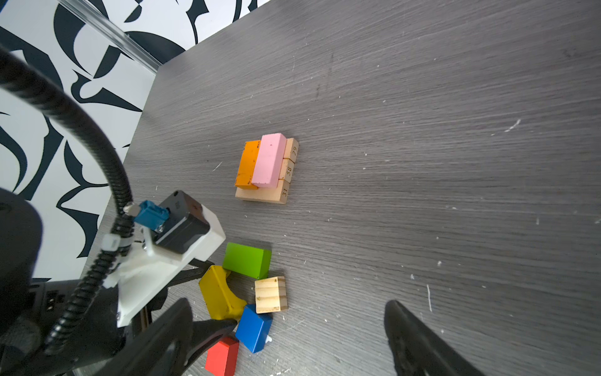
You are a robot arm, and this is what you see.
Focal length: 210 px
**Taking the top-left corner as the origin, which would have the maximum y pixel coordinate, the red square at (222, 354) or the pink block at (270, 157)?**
the red square

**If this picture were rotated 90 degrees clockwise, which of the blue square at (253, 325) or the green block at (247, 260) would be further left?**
the blue square

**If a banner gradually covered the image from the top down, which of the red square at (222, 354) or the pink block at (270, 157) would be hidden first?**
the pink block

